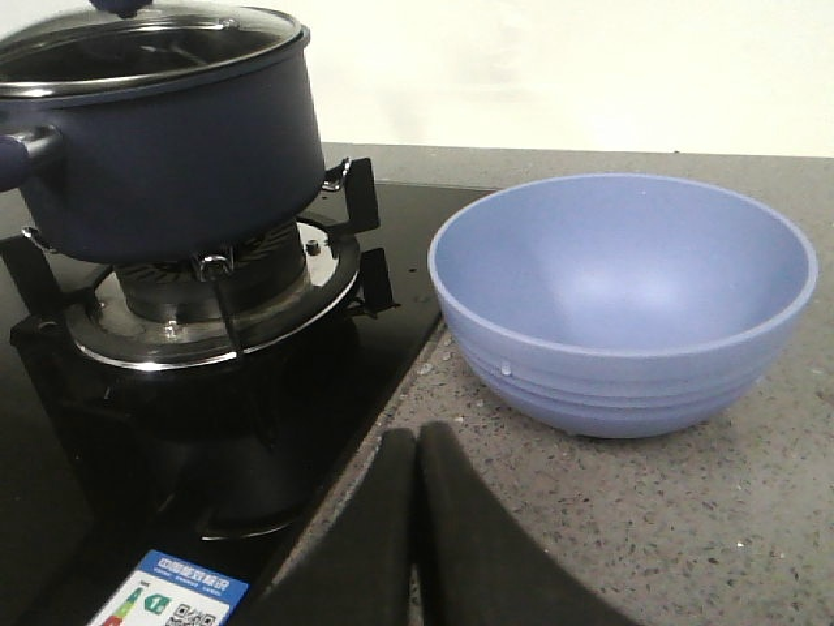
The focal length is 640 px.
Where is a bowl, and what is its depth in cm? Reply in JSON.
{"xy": [620, 305], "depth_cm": 32.2}
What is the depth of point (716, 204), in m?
0.291
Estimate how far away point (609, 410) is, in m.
0.217
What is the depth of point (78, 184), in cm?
28.5
